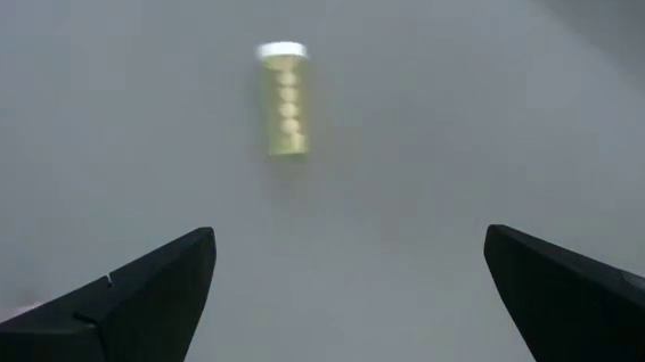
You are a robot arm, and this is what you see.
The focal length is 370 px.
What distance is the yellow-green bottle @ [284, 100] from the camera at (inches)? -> ~8.8 inches
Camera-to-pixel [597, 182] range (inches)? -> ~8.4 inches
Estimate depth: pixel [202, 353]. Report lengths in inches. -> ~9.8 inches
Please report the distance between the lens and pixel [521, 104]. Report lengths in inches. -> ~8.5 inches
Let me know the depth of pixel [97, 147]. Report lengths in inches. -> ~9.7 inches
